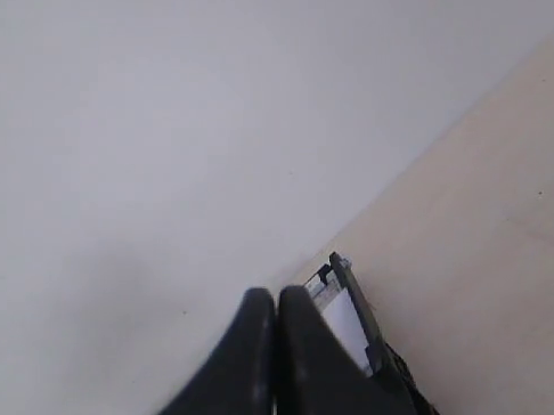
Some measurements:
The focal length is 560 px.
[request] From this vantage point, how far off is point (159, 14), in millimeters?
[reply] 595 mm.
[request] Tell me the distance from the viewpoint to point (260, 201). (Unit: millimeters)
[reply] 679 mm.
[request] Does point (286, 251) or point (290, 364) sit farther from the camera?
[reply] Point (286, 251).
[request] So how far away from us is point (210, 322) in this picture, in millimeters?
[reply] 732 mm.
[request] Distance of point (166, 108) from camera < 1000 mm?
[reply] Yes.
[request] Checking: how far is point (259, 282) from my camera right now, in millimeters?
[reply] 718 mm.
